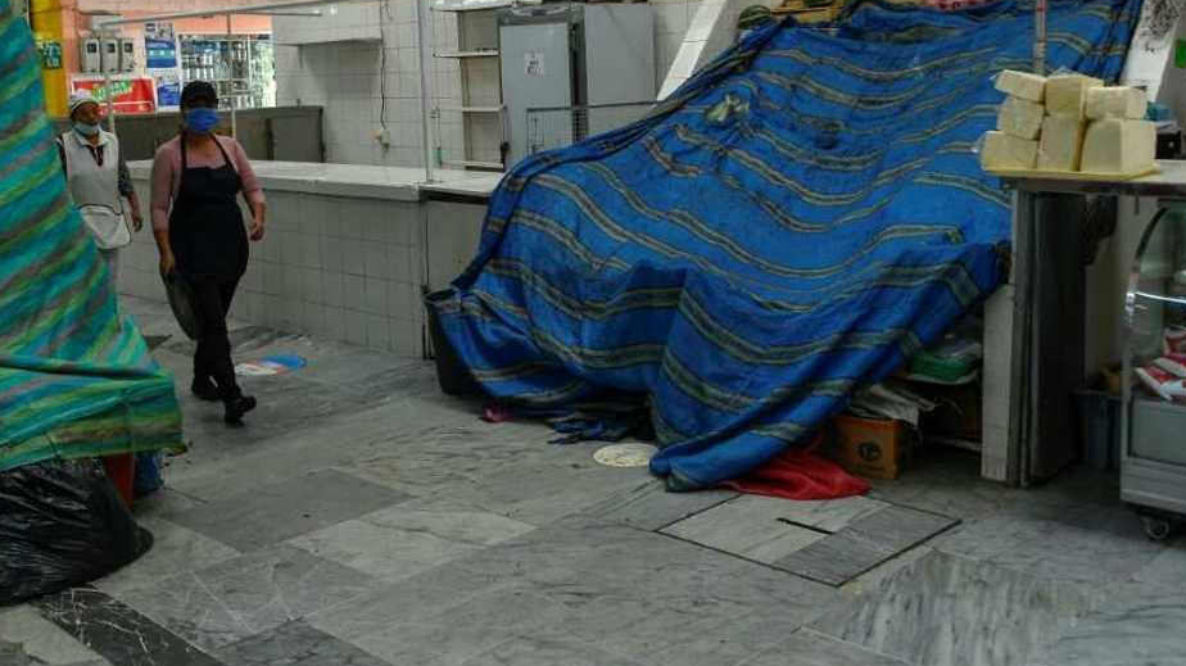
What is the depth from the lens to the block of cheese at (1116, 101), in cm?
384.0
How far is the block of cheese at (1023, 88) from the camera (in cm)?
400.0
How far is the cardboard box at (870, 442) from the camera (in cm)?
441.4
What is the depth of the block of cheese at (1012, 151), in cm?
407.0
